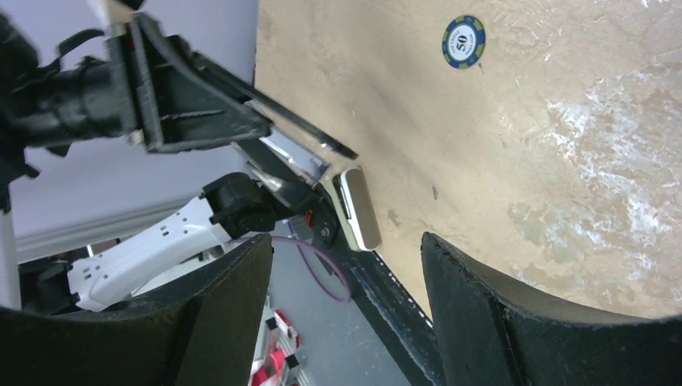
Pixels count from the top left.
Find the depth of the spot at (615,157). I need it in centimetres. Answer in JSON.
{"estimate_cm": 21.6}
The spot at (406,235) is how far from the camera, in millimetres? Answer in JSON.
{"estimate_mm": 403}
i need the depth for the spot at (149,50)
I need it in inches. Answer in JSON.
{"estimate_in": 10.2}
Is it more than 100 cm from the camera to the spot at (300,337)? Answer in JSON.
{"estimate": false}
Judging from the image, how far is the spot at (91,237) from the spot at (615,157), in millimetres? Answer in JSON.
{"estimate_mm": 863}
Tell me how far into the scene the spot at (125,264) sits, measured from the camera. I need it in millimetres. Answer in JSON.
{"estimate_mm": 446}
